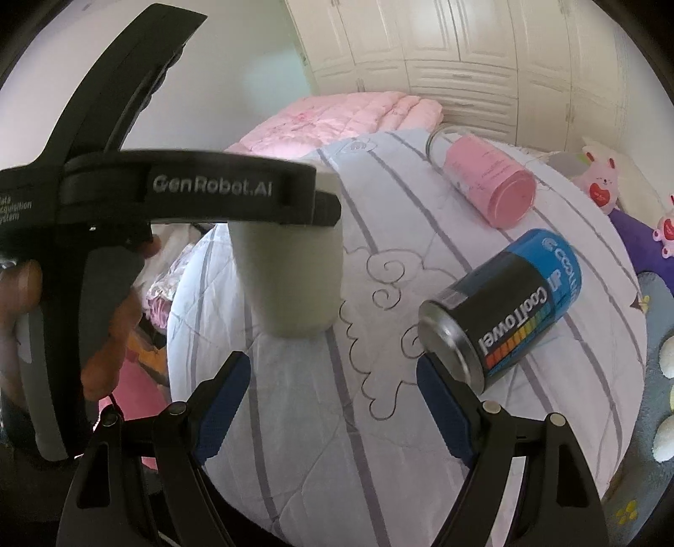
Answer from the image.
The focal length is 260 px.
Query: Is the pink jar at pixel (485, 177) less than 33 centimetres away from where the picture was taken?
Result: yes
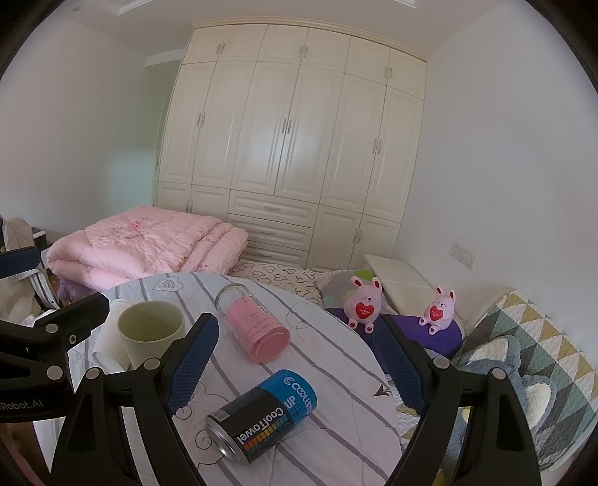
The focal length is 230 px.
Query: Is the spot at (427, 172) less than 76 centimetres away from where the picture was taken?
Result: no
